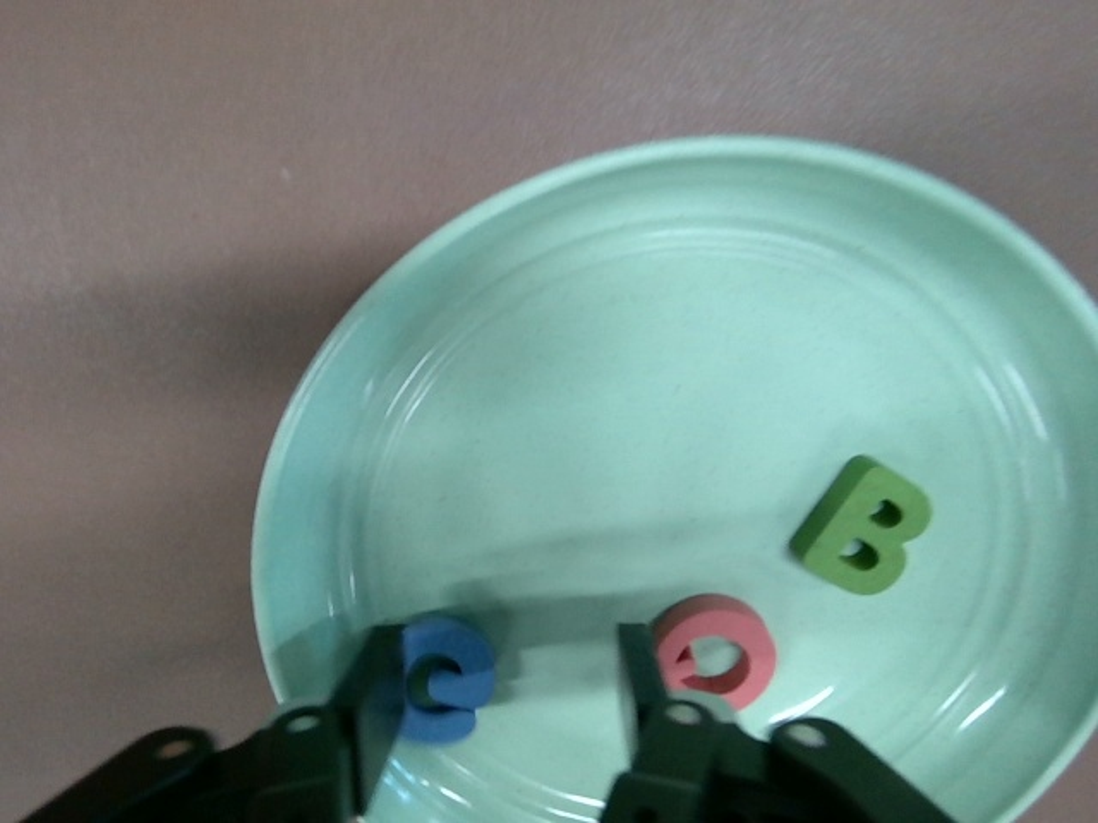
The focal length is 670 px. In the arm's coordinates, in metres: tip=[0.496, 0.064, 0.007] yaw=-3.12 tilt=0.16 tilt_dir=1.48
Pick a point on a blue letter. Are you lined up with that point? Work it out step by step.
Blue letter: at (443, 678)
Spot straight below the gripper: (511, 632)
Gap right in the picture ≈ -0.017 m
Gap up in the picture ≈ -0.008 m
Picture right, in the arm's axes = (cos(yaw), sin(yaw)) = (cos(-3.12), sin(-3.12)) = (-1.000, -0.022)
Picture up, in the arm's axes = (-sin(yaw), cos(yaw)) = (0.022, -1.000)
Move = gap right × picture right + gap up × picture up = -0.017 × (-1.000, -0.022) + (-0.008) × (0.022, -1.000) = (0.017, 0.008) m
Target = tip + move = (0.496, 0.064) + (0.017, 0.008) = (0.513, 0.072) m
Distance to move = √(0.017² + 0.008²) = 0.019 m
Lined up (within 0.02 m)? 0.019 < 0.02, so yes
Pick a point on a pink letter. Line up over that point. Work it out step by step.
Pink letter: at (719, 648)
Spot straight below the gripper: (511, 632)
Gap right in the picture ≈ 0.055 m
Gap up in the picture ≈ -0.006 m
Picture right, in the arm's axes = (cos(yaw), sin(yaw)) = (cos(-3.12), sin(-3.12)) = (-1.000, -0.022)
Picture up, in the arm's axes = (-sin(yaw), cos(yaw)) = (0.022, -1.000)
Move = gap right × picture right + gap up × picture up = 0.055 × (-1.000, -0.022) + (-0.006) × (0.022, -1.000) = (-0.055, 0.005) m
Target = tip + move = (0.496, 0.064) + (-0.055, 0.005) = (0.441, 0.069) m
Distance to move = √((-0.055)² + 0.005²) = 0.055 m
Lined up before moving (within 0.02 m)? 0.055 ≥ 0.02, so no
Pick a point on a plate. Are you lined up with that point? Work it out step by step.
Plate: at (687, 395)
Spot straight below the gripper: (511, 632)
Gap right in the picture ≈ 0.043 m
Gap up in the picture ≈ 0.063 m
Picture right, in the arm's axes = (cos(yaw), sin(yaw)) = (cos(-3.12), sin(-3.12)) = (-1.000, -0.022)
Picture up, in the arm's axes = (-sin(yaw), cos(yaw)) = (0.022, -1.000)
Move = gap right × picture right + gap up × picture up = 0.043 × (-1.000, -0.022) + 0.063 × (0.022, -1.000) = (-0.042, -0.064) m
Target = tip + move = (0.496, 0.064) + (-0.042, -0.064) = (0.454, 0.000) m
Distance to move = √((-0.042)² + (-0.064)²) = 0.077 m
Lined up (within 0.02 m)? 0.077 ≥ 0.02, so no
